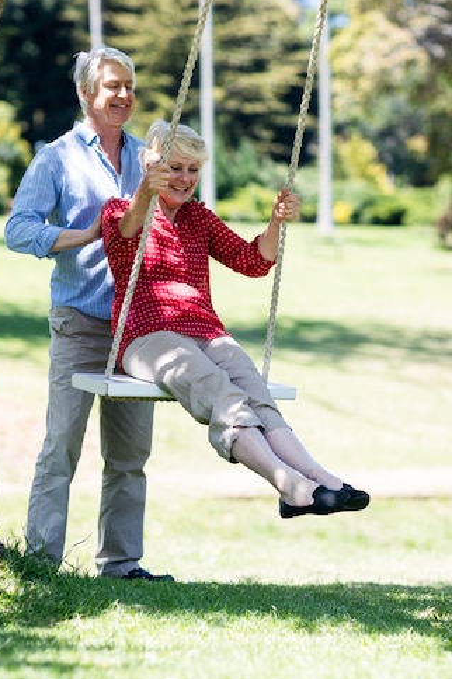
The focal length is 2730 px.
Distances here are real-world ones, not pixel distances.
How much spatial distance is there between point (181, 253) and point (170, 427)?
14.5 m

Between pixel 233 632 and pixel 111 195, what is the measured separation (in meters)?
2.82

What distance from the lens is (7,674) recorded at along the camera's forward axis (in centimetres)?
676

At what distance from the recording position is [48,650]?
7.61m

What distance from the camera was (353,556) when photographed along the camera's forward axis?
60.3 feet

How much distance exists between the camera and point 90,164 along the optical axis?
35.7 ft

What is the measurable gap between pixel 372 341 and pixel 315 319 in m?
4.34

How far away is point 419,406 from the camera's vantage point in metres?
28.5

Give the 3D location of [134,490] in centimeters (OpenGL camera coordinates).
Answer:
(-39, -64, -1165)

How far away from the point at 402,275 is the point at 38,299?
13914 millimetres

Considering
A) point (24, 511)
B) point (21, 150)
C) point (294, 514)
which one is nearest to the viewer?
point (294, 514)

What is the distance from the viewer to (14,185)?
6960cm

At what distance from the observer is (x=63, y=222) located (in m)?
10.8

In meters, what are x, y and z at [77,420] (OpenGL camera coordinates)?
(-0.59, -0.32, -10.95)

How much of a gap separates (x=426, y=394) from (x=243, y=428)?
66.9 ft

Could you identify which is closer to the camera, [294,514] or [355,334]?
[294,514]

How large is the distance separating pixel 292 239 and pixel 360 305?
22.6 m

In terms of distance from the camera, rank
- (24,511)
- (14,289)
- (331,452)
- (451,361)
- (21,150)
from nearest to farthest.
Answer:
(24,511), (331,452), (451,361), (14,289), (21,150)

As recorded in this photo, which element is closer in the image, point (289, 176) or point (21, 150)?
point (289, 176)

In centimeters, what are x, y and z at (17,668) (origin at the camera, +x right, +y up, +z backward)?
(-53, -84, -693)

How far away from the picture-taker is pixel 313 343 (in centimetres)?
3538

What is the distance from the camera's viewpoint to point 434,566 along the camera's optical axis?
54.7 feet

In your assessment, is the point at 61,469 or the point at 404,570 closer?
the point at 61,469
